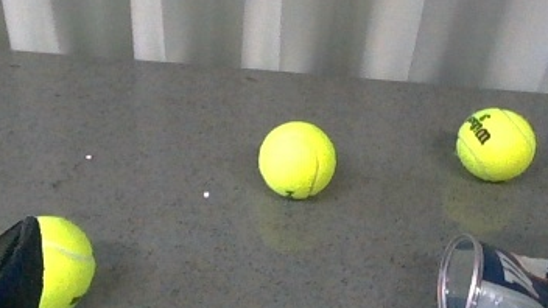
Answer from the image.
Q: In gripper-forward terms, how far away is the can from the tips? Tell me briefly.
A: Estimated 200 millimetres.
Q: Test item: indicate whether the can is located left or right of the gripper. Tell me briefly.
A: Pretty sure it's right.
